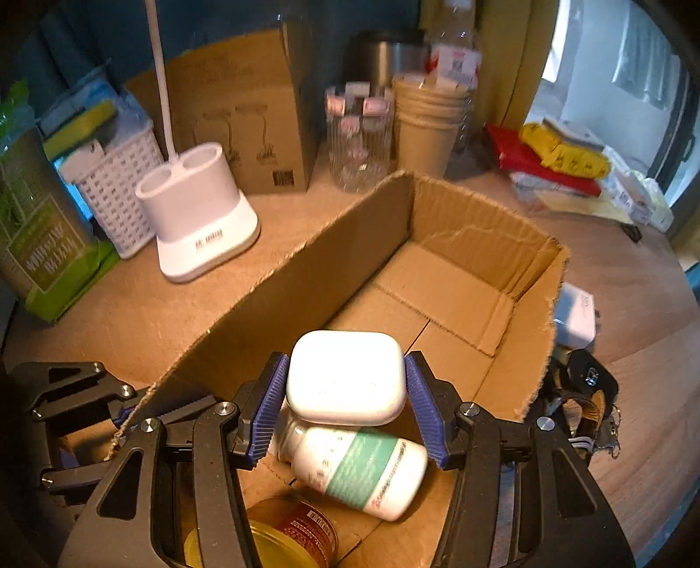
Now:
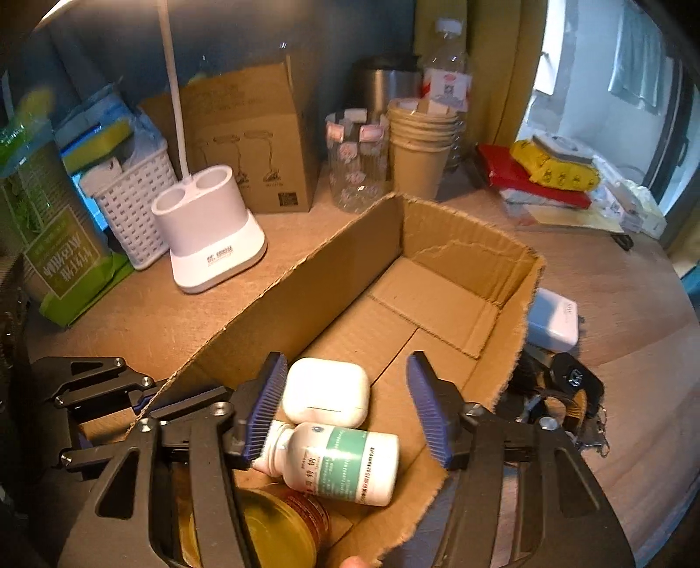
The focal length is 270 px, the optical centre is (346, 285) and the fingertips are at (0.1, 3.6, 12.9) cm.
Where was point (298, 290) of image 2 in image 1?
[294, 279]
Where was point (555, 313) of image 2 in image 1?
[574, 306]
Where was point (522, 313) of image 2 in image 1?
[547, 310]
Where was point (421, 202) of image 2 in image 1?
[433, 182]
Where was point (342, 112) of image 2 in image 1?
[343, 86]
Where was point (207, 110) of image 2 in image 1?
[195, 84]
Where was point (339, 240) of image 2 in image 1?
[342, 221]
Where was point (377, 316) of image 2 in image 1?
[383, 309]
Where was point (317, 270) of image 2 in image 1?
[316, 255]
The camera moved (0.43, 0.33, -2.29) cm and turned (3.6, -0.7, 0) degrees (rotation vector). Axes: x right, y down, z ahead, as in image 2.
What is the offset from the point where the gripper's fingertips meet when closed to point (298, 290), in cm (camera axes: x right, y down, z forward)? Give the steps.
In image 1: (294, 279)
Lens distortion: small
Without the rotation = (294, 279) rotated by (-3.6, 0.7, 0) degrees = (297, 296)
Disparity in y = 296 - 290 = 6 px, too small to triangulate
Depth ≈ 16.3 cm
Right of the camera = (x - centre x) × depth / focal length = (298 - 346) × 16.3 / 270 = -2.9 cm
Down from the camera = (y - centre y) × depth / focal length = (290 - 285) × 16.3 / 270 = 0.3 cm
Offset = (right, down, depth) - fingertips = (-2.9, 0.3, 16.3) - (0.1, 3.6, 12.9) = (-3.0, -3.3, 3.4) cm
Between the fingers? no
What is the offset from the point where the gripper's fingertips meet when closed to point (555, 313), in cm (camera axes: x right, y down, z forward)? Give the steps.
In image 1: (574, 306)
Lens distortion: too large to triangulate
Depth ≈ 17.0 cm
Right of the camera ≈ 17.0 cm
Down from the camera ≈ 2.2 cm
Offset = (right, down, depth) - fingertips = (17.0, 2.2, 17.0) - (0.1, 3.6, 12.9) = (16.9, -1.4, 4.1) cm
Between the fingers? no
